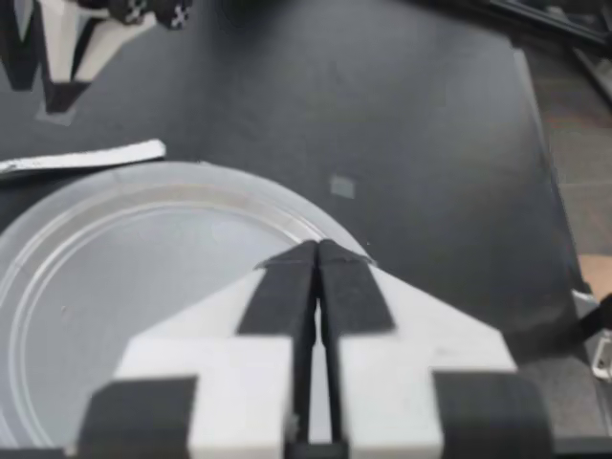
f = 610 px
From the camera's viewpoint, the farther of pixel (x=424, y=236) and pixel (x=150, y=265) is pixel (x=424, y=236).
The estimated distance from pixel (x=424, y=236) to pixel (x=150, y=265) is 8 in.
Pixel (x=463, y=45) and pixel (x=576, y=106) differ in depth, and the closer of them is pixel (x=463, y=45).
